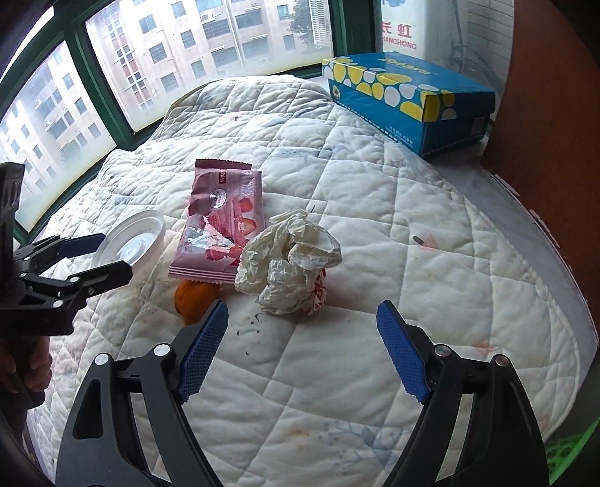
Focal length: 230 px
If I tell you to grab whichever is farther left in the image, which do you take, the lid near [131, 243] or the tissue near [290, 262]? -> the lid
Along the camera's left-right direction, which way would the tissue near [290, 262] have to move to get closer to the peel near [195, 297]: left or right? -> left
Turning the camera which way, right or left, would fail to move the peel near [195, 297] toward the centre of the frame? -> right
